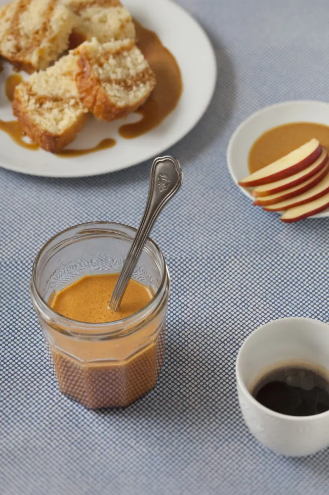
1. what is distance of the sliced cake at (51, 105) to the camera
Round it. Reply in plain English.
The sliced cake at (51, 105) appears at a camera distance of 74 cm.
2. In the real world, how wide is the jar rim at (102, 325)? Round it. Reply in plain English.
The true width of the jar rim at (102, 325) is 8 cm.
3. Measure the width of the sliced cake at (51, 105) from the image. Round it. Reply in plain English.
The width across the sliced cake at (51, 105) works out to 6 cm.
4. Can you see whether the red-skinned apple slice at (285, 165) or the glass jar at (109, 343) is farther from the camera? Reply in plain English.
Measured from the camera, the farther of the red-skinned apple slice at (285, 165) and the glass jar at (109, 343) is the red-skinned apple slice.
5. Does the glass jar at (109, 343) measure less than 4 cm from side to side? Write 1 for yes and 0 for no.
0
